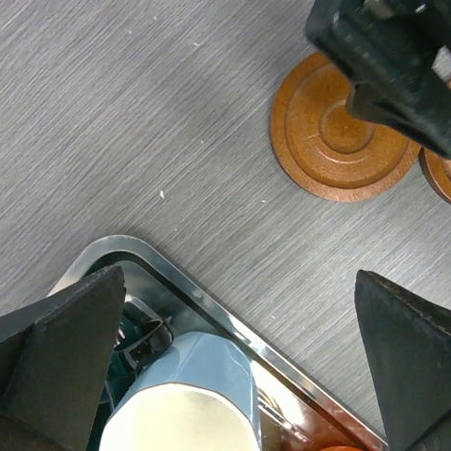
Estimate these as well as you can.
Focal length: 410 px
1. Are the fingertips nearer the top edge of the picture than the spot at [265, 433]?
Yes.
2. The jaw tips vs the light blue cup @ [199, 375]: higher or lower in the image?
In the image, the jaw tips appear higher than the light blue cup @ [199, 375].
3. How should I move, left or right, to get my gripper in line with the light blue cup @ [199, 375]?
The light blue cup @ [199, 375]? left.
